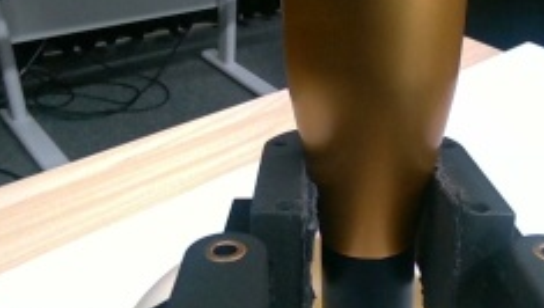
(1) Order the spot at <119, 38> and the spot at <390, 8> by distance to the camera: which is closest?
Solution: spot at <390, 8>
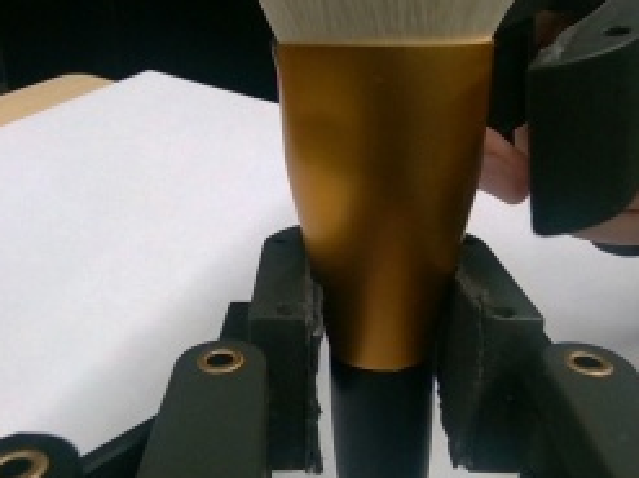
(2) Order the spot at <386, 133> and the spot at <16, 1> by distance to the camera: which is closest?
Solution: spot at <386, 133>
